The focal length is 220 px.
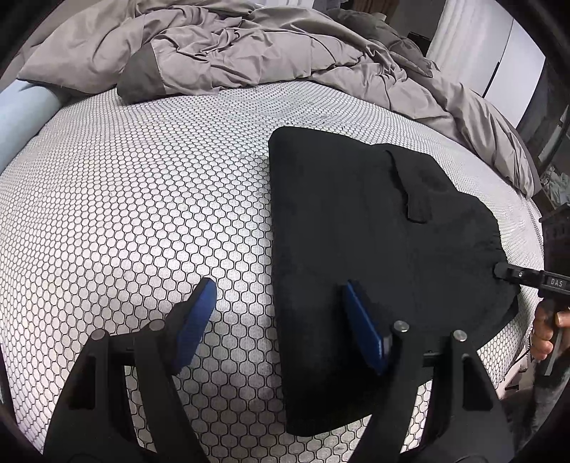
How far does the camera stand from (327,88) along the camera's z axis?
0.485 m

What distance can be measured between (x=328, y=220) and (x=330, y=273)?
42mm

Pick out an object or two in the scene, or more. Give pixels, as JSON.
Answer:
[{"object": "honeycomb-patterned mattress", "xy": [142, 213]}]

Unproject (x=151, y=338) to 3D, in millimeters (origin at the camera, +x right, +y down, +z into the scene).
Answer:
(-45, 39, 62)

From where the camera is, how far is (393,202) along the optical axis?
0.586ft

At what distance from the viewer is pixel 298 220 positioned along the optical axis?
154 millimetres

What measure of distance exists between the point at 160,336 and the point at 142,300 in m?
0.088

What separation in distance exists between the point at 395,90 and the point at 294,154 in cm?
52.7

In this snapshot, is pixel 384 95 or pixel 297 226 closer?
pixel 297 226

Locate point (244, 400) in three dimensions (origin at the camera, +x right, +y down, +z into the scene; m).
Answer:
(-0.022, 0.111, 0.111)

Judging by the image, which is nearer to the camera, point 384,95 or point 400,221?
point 400,221

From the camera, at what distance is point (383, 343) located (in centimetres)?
6.8

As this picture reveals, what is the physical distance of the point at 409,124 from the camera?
1.546 feet

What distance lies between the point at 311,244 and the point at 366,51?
669mm

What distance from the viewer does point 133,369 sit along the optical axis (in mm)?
104

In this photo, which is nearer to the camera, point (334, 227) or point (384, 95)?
point (334, 227)

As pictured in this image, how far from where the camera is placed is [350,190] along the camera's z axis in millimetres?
176

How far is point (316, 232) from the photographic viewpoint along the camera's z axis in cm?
15.1
